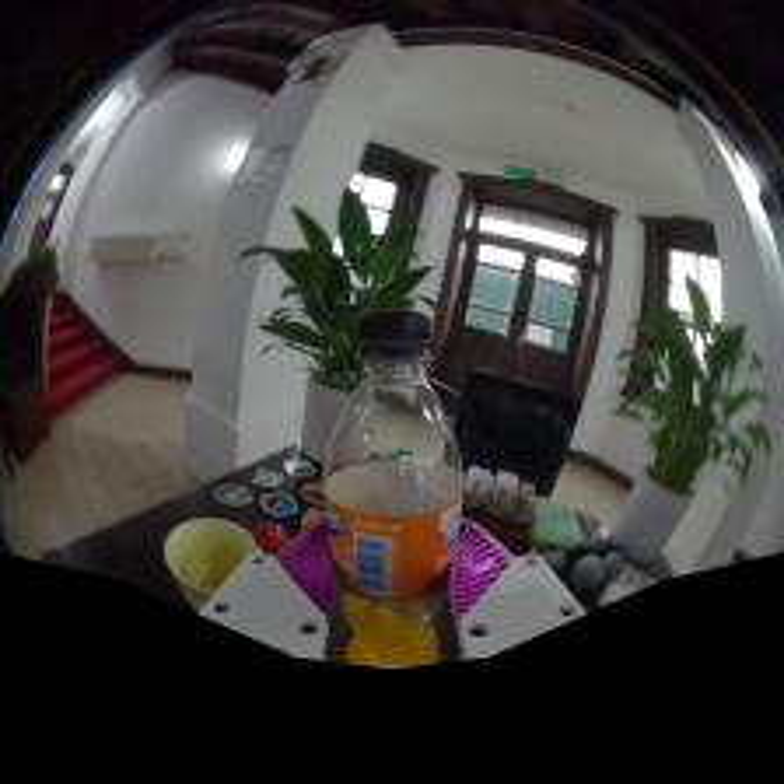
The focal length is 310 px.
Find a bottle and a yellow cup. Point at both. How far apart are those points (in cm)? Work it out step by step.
Bottle: pixel (393, 470), depth ≈ 9.3 cm
Yellow cup: pixel (201, 554), depth ≈ 21.2 cm
Offset in the image plane ≈ 22.4 cm
Depth offset = 21.2 - 9.3 = 11.9 cm
Total distance = sqrt(offset in the image plane^2 + depth offset^2) = sqrt(22.4^2 + 11.9^2) = 25.4 cm
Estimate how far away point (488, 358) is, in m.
3.54
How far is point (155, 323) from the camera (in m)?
2.45
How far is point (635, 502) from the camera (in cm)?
43.3
